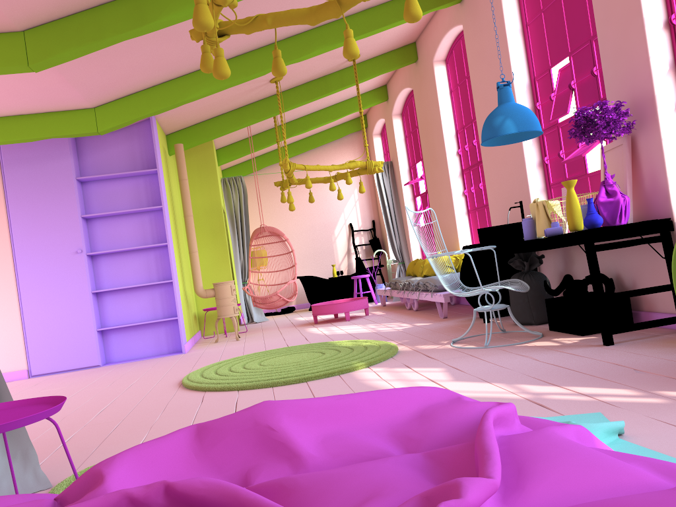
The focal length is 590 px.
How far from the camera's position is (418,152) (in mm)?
10530

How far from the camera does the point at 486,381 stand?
3.50 metres

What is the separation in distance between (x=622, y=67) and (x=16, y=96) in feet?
18.1

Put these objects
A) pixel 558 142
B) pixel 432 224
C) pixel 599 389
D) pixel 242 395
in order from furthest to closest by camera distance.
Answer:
pixel 432 224 → pixel 558 142 → pixel 242 395 → pixel 599 389

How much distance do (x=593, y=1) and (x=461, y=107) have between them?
3.56m

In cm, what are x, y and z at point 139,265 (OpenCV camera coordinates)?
(-254, 7, 750)

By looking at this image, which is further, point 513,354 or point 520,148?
point 520,148

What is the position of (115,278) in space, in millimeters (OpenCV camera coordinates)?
(-2836, 237, 7452)

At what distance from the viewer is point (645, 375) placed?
310 centimetres

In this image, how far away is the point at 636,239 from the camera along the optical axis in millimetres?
4147

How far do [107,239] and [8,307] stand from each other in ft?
4.58

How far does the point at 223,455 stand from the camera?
1317mm

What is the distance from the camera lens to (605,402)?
2.73 meters

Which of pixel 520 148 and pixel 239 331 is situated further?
pixel 239 331

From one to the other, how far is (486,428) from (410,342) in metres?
4.49

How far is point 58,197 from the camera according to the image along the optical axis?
7144 millimetres

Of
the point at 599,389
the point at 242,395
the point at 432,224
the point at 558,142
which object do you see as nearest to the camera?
the point at 599,389

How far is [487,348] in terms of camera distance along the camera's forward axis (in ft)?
15.1

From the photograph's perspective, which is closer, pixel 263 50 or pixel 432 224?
pixel 263 50

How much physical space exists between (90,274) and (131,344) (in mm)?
1019

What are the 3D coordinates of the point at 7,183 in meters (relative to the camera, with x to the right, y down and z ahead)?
(-3.99, -0.92, 7.06)

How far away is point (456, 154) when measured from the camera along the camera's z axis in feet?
28.1

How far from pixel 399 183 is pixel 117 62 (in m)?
6.52
